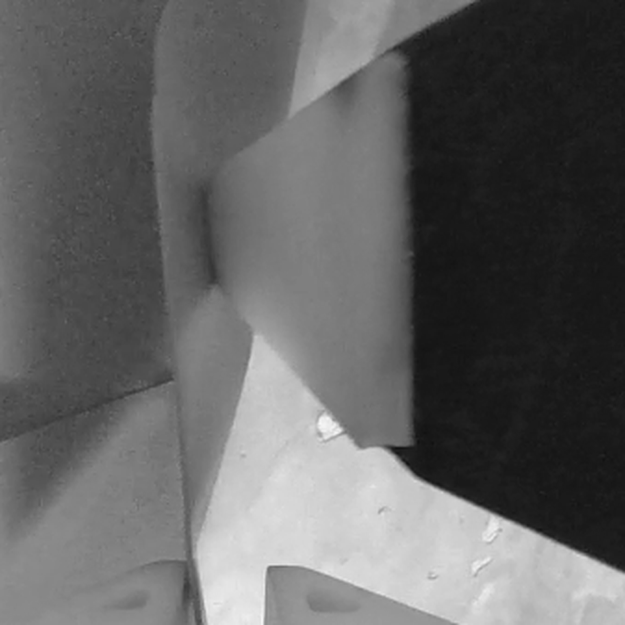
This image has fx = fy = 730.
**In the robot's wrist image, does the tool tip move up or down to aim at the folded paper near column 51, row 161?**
Up

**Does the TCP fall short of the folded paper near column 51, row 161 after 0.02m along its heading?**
Yes

